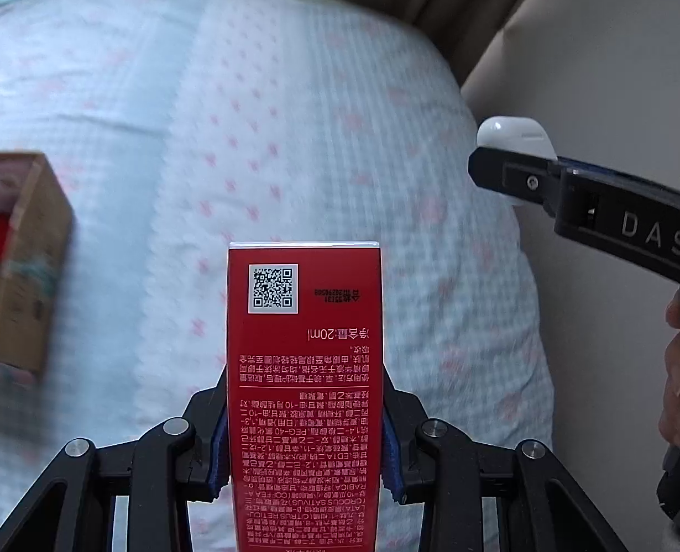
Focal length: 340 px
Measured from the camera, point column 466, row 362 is 358 millimeters away.
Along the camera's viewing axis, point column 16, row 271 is 159 millimeters out.
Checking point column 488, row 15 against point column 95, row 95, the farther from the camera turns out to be point column 488, row 15.
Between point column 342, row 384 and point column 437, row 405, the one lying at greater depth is point column 437, row 405.
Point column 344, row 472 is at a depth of 76 millimeters.
